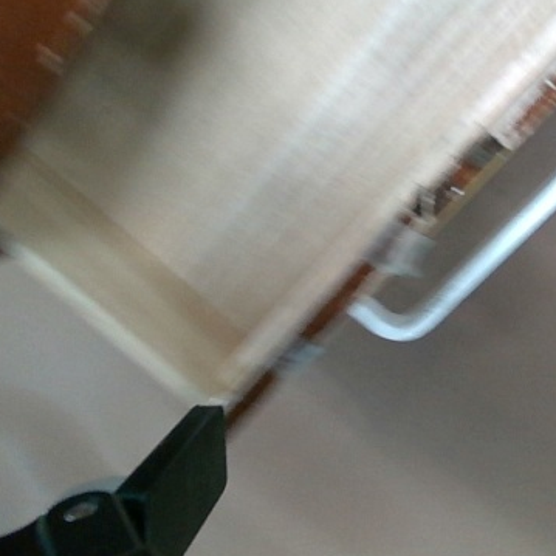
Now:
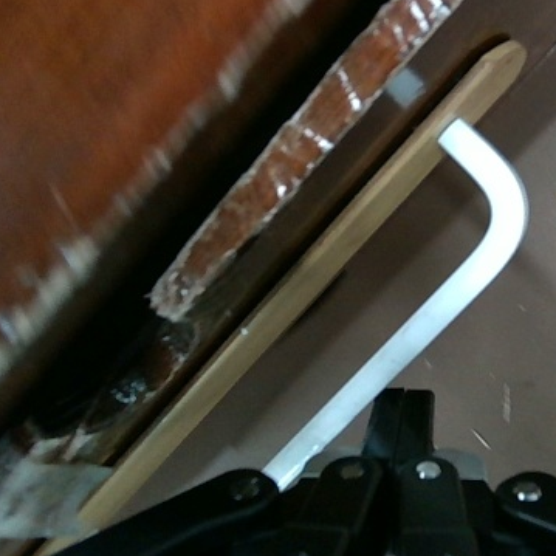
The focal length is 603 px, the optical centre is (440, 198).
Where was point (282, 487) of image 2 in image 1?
on the gripper
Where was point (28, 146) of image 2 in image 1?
out of view
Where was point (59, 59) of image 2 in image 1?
out of view
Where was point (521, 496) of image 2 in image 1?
on the gripper
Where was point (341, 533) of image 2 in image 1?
on the gripper
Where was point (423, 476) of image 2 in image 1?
on the gripper
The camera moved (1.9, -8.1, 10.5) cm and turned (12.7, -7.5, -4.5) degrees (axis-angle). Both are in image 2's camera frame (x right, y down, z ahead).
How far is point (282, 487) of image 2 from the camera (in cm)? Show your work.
Same point in image 1: it moves with the camera, so can't triangulate
Estimated depth ≈ 14.4 cm
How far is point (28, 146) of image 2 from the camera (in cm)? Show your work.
Same point in image 1: out of view, so can't triangulate
Estimated depth ≈ 9.7 cm
